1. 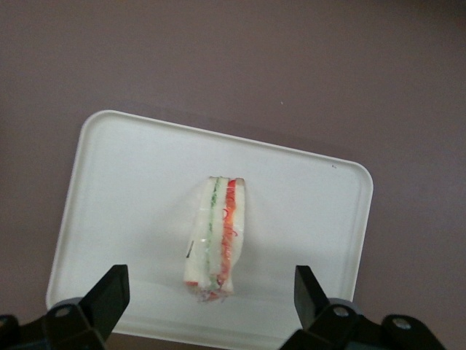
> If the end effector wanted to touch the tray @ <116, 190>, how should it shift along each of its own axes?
13.5cm to the left, 0.6cm up and 19.2cm forward
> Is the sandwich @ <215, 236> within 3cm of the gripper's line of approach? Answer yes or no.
no
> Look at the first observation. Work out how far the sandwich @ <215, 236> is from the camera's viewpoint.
32.1cm
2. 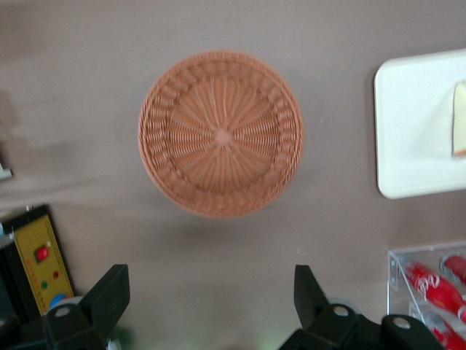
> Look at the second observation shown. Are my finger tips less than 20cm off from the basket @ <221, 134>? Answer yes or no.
no
